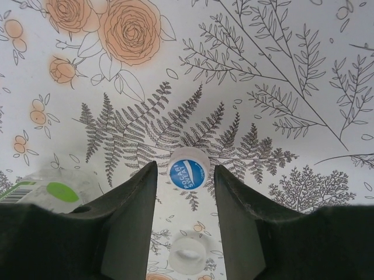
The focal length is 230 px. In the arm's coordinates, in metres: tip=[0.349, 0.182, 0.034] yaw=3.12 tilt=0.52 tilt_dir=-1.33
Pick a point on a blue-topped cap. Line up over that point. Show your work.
Blue-topped cap: at (188, 170)
Where the gripper would land: (185, 168)
Gap right in the image ≈ 0.002 m
Gap up in the image ≈ -0.001 m
Image right, in the arm's axes = (cos(yaw), sin(yaw)) = (cos(3.12), sin(3.12)) = (-1.000, 0.022)
Image up, in the arm's axes = (-sin(yaw), cos(yaw)) = (-0.022, -1.000)
Move = gap right × image right + gap up × image up = 0.002 × (-1.000, 0.022) + (-0.001) × (-0.022, -1.000) = (-0.002, 0.001) m
Target = tip + move = (0.349, 0.182) + (-0.002, 0.001) = (0.347, 0.183) m
Distance to move = √((-0.002)² + 0.001²) = 0.002 m
Lined up before moving (within 0.02 m)? 0.002 < 0.02, so yes
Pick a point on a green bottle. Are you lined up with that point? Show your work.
Green bottle: at (47, 191)
Where the gripper would land: (185, 168)
Gap right in the image ≈ -0.094 m
Gap up in the image ≈ -0.018 m
Image right, in the arm's axes = (cos(yaw), sin(yaw)) = (cos(3.12), sin(3.12)) = (-1.000, 0.022)
Image up, in the arm's axes = (-sin(yaw), cos(yaw)) = (-0.022, -1.000)
Move = gap right × image right + gap up × image up = -0.094 × (-1.000, 0.022) + (-0.018) × (-0.022, -1.000) = (0.094, 0.016) m
Target = tip + move = (0.349, 0.182) + (0.094, 0.016) = (0.443, 0.198) m
Distance to move = √(0.094² + 0.016²) = 0.095 m
Lined up (within 0.02 m)? 0.095 ≥ 0.02, so no
